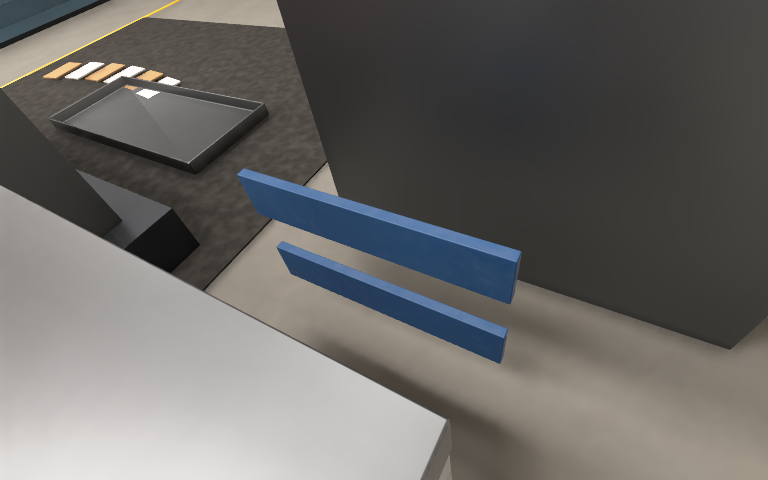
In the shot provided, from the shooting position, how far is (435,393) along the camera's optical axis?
2.848 ft

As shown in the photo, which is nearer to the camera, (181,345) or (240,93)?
(181,345)

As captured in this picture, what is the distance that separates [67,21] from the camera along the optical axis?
11.355 ft

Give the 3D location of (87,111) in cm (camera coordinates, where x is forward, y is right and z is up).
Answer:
(206.3, -155.8, 67.5)

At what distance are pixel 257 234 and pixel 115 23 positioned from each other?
3132 mm

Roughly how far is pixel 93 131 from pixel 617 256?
7.378ft

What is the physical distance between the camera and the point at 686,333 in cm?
86.4

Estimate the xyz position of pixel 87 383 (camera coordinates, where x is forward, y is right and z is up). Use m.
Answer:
(0.232, -0.176, -0.085)

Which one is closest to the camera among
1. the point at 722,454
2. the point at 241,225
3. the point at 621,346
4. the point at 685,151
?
the point at 685,151

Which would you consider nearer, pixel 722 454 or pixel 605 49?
pixel 605 49

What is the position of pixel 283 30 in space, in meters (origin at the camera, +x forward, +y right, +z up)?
(2.478, -0.634, 1.322)

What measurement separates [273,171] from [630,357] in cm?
126.1

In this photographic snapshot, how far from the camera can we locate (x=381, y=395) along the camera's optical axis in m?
0.20

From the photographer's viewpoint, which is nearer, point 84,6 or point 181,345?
point 181,345

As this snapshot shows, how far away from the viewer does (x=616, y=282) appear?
86.1 centimetres

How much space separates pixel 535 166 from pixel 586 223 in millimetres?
162

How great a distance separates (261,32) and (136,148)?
1308 millimetres

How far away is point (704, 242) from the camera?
0.69 metres

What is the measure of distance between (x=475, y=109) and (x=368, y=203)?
1.533ft

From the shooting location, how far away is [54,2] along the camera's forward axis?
3371 millimetres

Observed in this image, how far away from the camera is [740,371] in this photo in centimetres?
80.6

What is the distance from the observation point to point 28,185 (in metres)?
0.94

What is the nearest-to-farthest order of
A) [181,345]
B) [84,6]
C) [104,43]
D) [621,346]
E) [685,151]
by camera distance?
[181,345] < [685,151] < [621,346] < [104,43] < [84,6]
